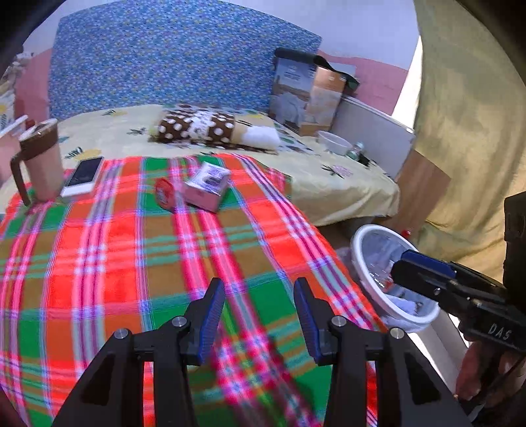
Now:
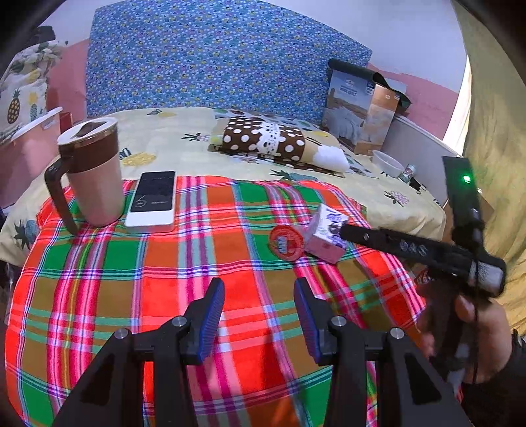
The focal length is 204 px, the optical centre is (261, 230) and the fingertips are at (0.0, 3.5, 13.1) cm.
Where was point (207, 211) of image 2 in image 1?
[118, 180]
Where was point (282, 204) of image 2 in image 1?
[178, 169]
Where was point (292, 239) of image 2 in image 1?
[167, 189]
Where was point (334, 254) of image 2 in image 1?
[211, 201]
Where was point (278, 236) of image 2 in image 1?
[158, 188]
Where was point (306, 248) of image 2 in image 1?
[186, 199]
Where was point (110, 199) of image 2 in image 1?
[52, 179]
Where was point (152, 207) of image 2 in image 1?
[80, 181]
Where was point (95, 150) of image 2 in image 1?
[42, 143]
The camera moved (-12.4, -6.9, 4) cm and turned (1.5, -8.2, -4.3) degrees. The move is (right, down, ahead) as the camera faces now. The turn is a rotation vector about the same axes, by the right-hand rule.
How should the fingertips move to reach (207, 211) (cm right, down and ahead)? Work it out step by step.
Match in image 1: (118, 180)
Lens distortion: too large to triangulate
Estimated depth ~ 27.8 cm
Right of the camera ~ -7.5 cm
Down from the camera ~ -2.7 cm
Offset = (right, down, depth) - fingertips = (-7.5, -2.7, 27.8) - (0.0, 3.5, 13.1) = (-7.5, -6.2, 14.7) cm
Would closing now pinch that exact spot? no
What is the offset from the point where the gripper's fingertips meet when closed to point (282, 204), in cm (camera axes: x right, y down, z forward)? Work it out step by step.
Match in image 1: (178, 169)
Lens distortion: too large to triangulate
Estimated depth ~ 31.6 cm
Right of the camera = (x - centre x) * depth / focal length = (282 - 261) * 31.6 / 204 = 3.3 cm
Down from the camera = (y - centre y) * depth / focal length = (204 - 230) * 31.6 / 204 = -4.0 cm
Offset = (right, down, depth) - fingertips = (3.3, -4.0, 31.6) - (0.0, 3.5, 13.1) = (3.3, -7.5, 18.5) cm
Would closing now pinch that exact spot? no
